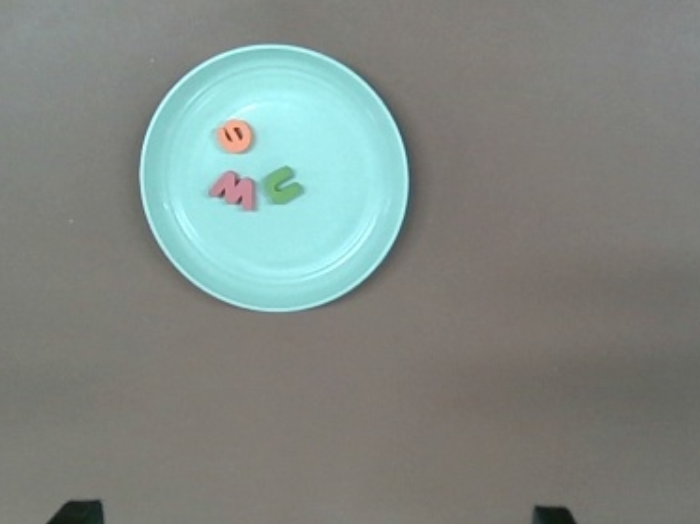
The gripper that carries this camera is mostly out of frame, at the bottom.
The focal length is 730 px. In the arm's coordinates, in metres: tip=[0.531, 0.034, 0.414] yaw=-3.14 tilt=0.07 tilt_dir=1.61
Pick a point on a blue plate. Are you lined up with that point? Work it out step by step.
Blue plate: at (282, 256)
Going straight down, the gripper lands at: (352, 239)
Gap right in the image ≈ -0.054 m
Gap up in the image ≈ -0.013 m
Image right, in the arm's axes = (cos(yaw), sin(yaw)) = (cos(-3.14), sin(-3.14)) = (-1.000, -0.002)
Image up, in the arm's axes = (-sin(yaw), cos(yaw)) = (0.002, -1.000)
Move = gap right · image right + gap up · image up = -0.054 · (-1.000, -0.002) + (-0.013) · (0.002, -1.000) = (0.054, 0.013) m
Target = tip + move = (0.531, 0.034) + (0.054, 0.013) = (0.585, 0.047) m
Distance to move = √(0.054² + 0.013²) = 0.056 m
Lined up (within 0.02 m)? 0.056 ≥ 0.02, so no
